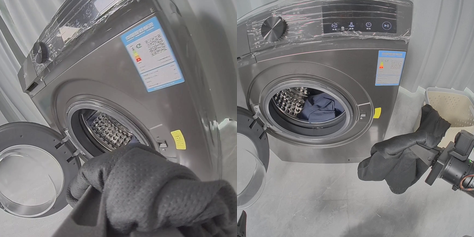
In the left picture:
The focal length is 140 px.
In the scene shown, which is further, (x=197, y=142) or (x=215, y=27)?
(x=215, y=27)

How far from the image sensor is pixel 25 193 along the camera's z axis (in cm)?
51.0

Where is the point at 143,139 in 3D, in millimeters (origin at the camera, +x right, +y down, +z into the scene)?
(60, 50, 340)

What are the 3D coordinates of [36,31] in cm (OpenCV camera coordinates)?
(-74.3, -75.5, 98.8)

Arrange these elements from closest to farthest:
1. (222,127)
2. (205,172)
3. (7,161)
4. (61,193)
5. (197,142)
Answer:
(197,142)
(205,172)
(7,161)
(61,193)
(222,127)

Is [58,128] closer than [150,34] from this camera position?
No

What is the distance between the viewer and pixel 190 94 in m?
0.216

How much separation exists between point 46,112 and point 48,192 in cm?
35.4

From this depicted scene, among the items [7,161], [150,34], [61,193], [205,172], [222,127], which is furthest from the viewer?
[222,127]

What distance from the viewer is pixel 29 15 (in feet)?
2.960

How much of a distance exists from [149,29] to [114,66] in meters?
0.094

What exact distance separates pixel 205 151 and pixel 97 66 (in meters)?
0.288

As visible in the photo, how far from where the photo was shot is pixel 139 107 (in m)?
0.290

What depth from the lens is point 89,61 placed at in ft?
0.883

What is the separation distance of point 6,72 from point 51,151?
2133 millimetres

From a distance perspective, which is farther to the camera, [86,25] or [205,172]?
[205,172]

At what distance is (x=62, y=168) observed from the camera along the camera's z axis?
556 mm

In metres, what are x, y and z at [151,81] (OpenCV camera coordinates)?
(0.057, -0.063, 0.235)

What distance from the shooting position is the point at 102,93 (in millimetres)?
324

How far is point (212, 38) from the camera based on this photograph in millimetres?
557

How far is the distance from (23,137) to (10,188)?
9.84 inches

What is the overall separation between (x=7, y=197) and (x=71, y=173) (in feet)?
1.047

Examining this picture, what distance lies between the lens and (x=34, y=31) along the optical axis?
99.1 cm
